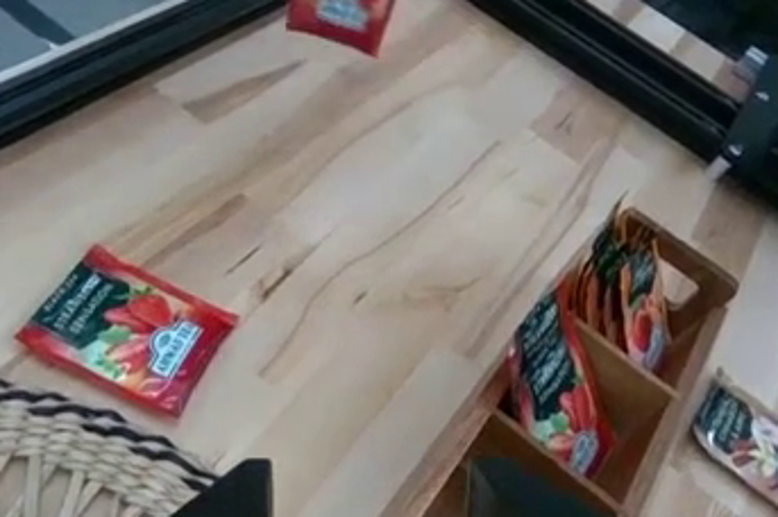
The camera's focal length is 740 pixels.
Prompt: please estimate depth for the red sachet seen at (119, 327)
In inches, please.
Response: I'd say 12.6 in.

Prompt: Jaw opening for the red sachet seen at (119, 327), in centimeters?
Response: Best guess: 7.4 cm.

